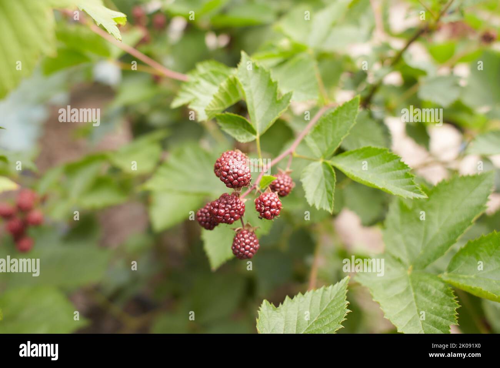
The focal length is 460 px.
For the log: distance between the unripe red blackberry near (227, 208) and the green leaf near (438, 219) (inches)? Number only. 5.0
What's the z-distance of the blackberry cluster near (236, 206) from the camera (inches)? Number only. 8.5
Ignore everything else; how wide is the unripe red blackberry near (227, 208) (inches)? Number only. 0.6
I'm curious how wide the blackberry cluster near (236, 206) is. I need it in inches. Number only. 1.9
